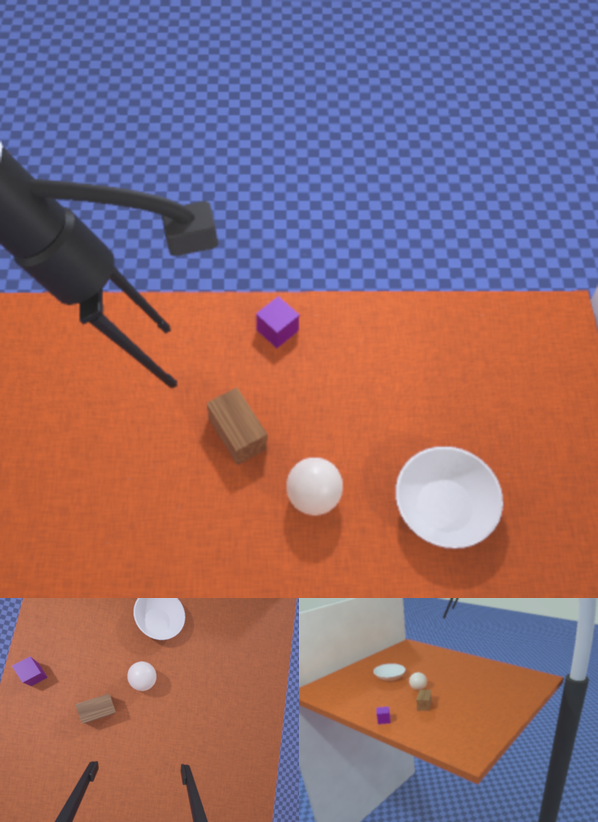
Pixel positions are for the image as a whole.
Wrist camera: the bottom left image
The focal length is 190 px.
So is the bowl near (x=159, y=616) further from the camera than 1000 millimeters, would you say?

No

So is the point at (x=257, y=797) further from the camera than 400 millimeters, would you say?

Yes

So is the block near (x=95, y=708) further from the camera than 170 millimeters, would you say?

Yes

